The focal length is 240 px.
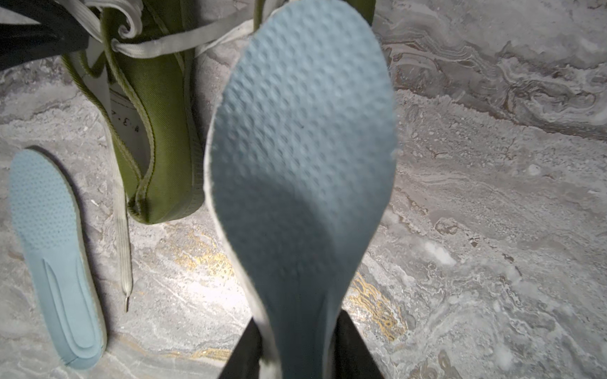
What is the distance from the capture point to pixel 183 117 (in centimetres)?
22.9

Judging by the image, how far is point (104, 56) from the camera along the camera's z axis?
0.198 m

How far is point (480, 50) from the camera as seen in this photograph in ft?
0.767

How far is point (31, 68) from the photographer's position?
27.3cm

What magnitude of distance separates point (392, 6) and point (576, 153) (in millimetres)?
223

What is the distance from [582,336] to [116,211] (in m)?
0.497

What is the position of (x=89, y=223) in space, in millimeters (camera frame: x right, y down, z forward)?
(-248, 37, 272)

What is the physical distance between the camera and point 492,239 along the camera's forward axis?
23.4 centimetres

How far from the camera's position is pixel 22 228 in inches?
10.87

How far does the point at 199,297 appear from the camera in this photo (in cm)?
26.1

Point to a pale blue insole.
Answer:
[304,148]

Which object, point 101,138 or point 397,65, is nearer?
point 397,65

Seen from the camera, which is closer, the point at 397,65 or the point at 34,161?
the point at 397,65

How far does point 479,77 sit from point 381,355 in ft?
0.915

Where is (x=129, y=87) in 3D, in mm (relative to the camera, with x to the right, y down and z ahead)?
(-144, -79, 195)

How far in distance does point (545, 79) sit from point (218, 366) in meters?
0.434

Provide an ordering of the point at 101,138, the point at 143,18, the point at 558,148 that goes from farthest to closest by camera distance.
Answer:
1. the point at 101,138
2. the point at 558,148
3. the point at 143,18

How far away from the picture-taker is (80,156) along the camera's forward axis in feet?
0.889
